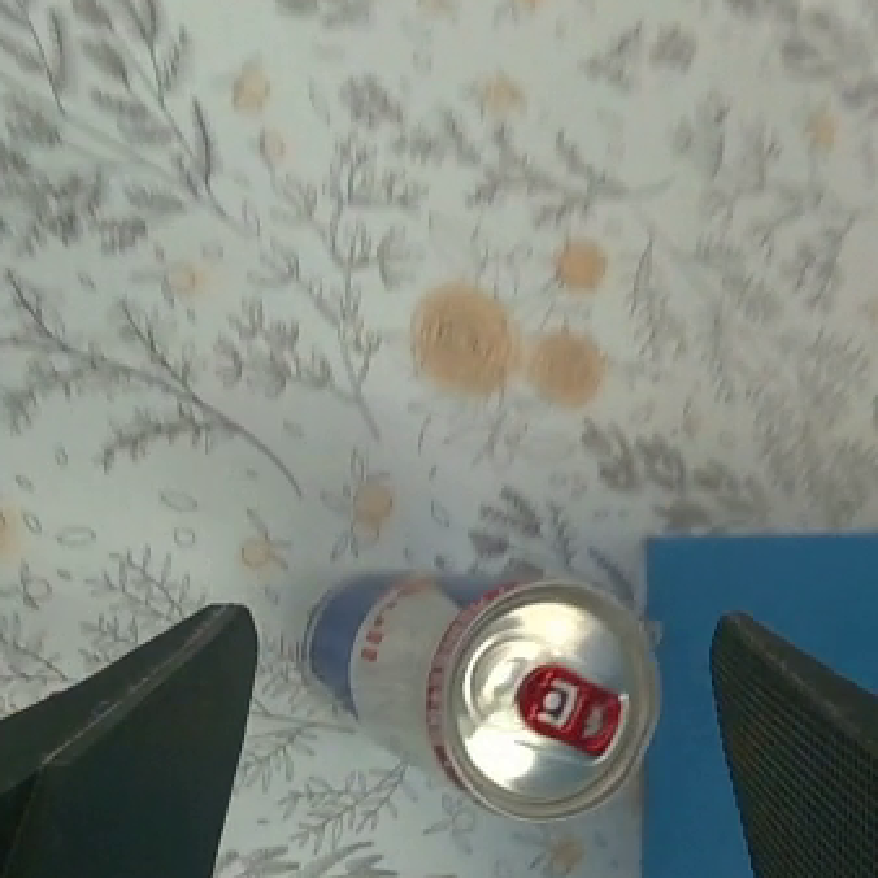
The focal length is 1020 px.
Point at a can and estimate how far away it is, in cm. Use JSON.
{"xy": [513, 689], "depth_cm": 21.4}
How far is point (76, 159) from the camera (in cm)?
31.0
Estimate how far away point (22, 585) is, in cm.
30.0
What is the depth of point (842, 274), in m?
0.423
